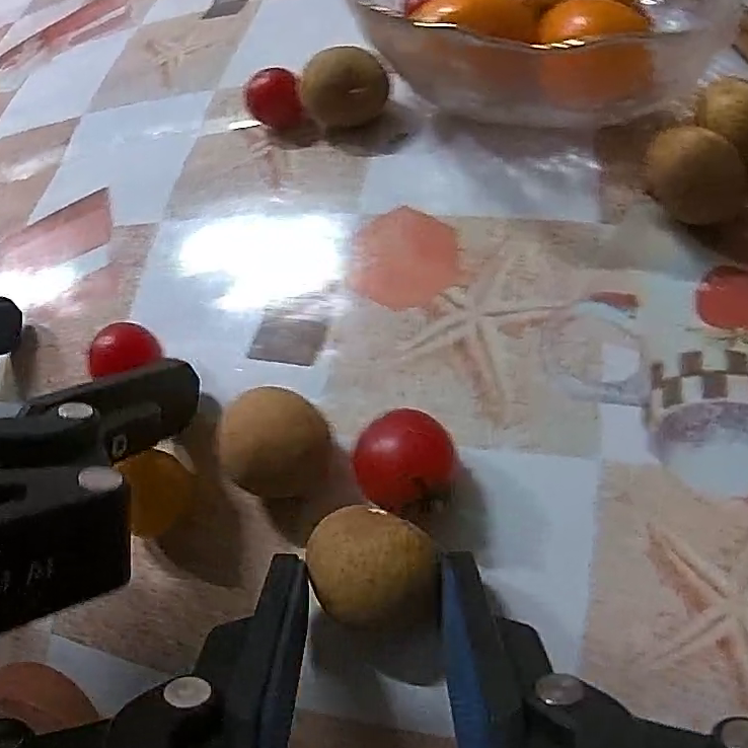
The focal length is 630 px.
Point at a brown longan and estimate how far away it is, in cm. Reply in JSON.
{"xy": [276, 441], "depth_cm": 12.8}
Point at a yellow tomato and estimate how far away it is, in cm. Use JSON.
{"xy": [157, 489], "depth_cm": 14.0}
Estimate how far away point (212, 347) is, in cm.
16.4
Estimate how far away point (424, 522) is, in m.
0.136
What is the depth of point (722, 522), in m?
0.120
